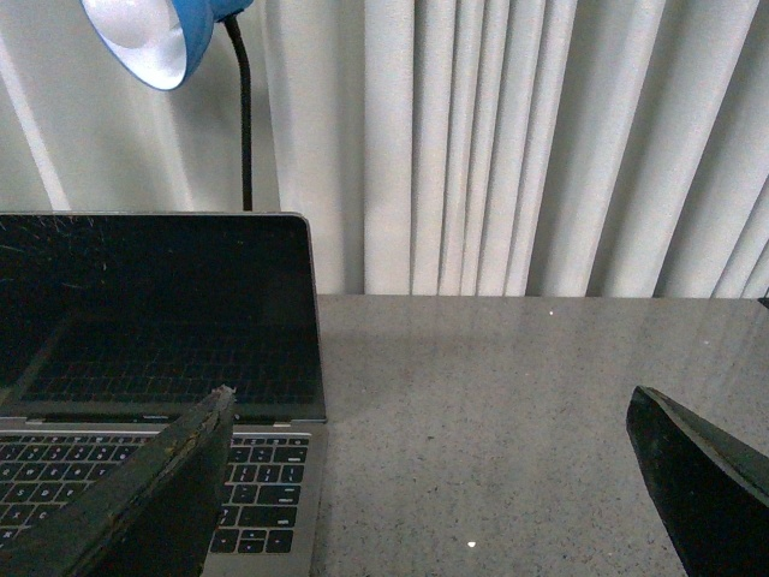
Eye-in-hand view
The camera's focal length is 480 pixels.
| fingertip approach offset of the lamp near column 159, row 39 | 32.0 cm |
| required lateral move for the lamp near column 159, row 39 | left |
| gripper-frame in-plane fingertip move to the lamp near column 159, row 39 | 17.5 cm to the left / 5.8 cm up |
